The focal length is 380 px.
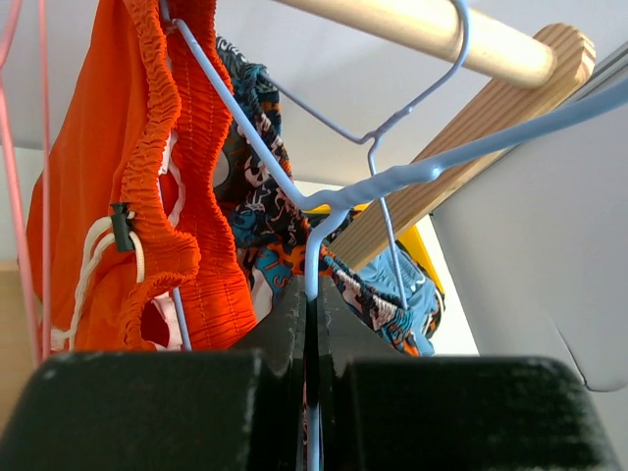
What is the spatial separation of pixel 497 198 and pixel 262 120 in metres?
0.800

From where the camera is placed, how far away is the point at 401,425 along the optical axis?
3.0 cm

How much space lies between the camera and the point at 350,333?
3.49 inches

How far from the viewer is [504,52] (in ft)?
0.725

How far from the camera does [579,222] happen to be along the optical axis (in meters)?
0.783

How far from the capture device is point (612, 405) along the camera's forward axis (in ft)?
2.354

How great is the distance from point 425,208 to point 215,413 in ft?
1.109

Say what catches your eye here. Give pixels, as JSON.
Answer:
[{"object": "light blue wire hanger", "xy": [316, 250]}, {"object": "pink wire hanger", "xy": [45, 177]}, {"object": "gathered waistband", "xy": [147, 185]}]

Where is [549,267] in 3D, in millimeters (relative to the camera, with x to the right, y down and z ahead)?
(508, 63, 830)

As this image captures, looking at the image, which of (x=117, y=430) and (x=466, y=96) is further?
(x=466, y=96)

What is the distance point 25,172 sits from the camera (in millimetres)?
616

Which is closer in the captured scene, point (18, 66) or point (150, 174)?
point (150, 174)

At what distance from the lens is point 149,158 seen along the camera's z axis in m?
0.162

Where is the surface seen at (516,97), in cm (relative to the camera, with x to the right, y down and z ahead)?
(14.1, -9.9, 26.8)

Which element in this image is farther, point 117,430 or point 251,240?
point 251,240

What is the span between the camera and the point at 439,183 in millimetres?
330

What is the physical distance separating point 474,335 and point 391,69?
0.648 metres

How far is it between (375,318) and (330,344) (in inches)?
8.91
